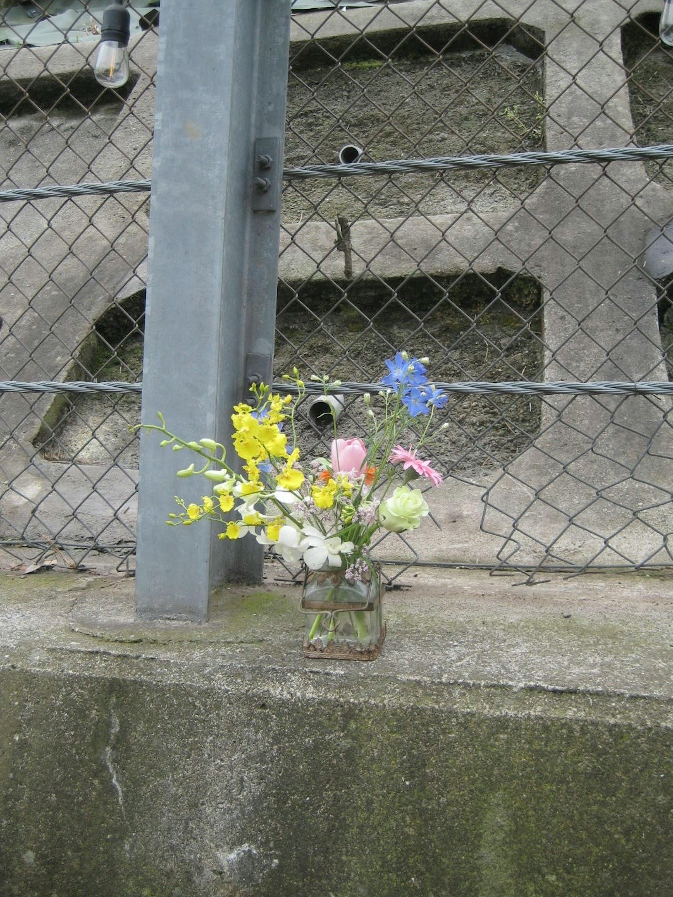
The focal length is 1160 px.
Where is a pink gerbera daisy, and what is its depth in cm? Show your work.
Position in the image: (415, 464)
Edges: (392, 450), (441, 481)
Size in pixels = sqrt((441 - 392)^2 + (481 - 450)^2) = 58 px
Physical size: about 7.2 cm
Distance = focal length * physical size / size in pixels = 1160 * 7.2 / 58 = 144.0 cm
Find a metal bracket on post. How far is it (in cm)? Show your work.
Position in the image: (267, 175)
Edges: (266, 211), (268, 137)
Size in pixels = sqrt((268 - 266)^2 + (211 - 137)^2) = 74 px
Physical size: about 11.1 cm
Distance = focal length * physical size / size in pixels = 1160 * 11.1 / 74 = 174.0 cm
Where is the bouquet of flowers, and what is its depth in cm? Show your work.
Position in the image: (319, 486)
Edges: (170, 516), (445, 427)
Size in pixels = sqrt((445 - 170)^2 + (516 - 427)^2) = 289 px
Physical size: about 37.3 cm
Distance = focal length * physical size / size in pixels = 1160 * 37.3 / 289 = 149.7 cm
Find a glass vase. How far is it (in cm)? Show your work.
Position in the image: (343, 614)
Edges: (338, 570), (347, 659)
Size in pixels = sqrt((347 - 338)^2 + (659 - 570)^2) = 89 px
Physical size: about 11.8 cm
Distance = focal length * physical size / size in pixels = 1160 * 11.8 / 89 = 153.8 cm
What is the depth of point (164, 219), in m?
1.67
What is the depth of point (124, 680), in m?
1.52
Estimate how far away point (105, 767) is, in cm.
150.7
